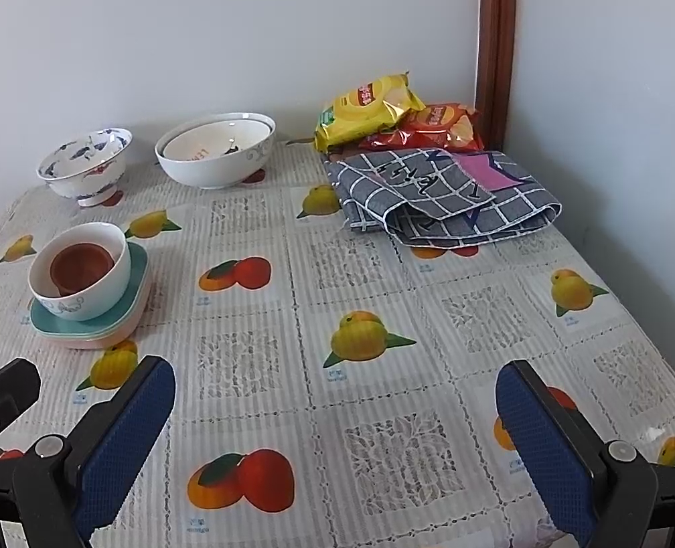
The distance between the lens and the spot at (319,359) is 36.9 cm.
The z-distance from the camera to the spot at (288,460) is 29.6 cm.
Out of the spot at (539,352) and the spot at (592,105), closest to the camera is the spot at (539,352).
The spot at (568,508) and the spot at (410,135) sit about 61.8 cm from each other.
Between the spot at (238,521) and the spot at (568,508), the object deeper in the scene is the spot at (238,521).
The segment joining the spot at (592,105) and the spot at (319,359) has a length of 54.5 cm.
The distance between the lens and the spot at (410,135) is 62.0 cm.
